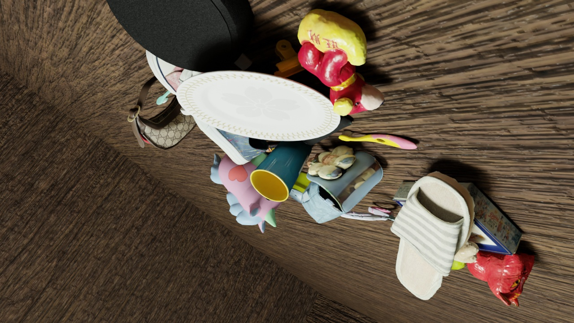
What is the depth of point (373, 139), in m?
0.616
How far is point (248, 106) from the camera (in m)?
0.607
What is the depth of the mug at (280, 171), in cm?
76.2
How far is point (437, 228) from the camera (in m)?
0.617
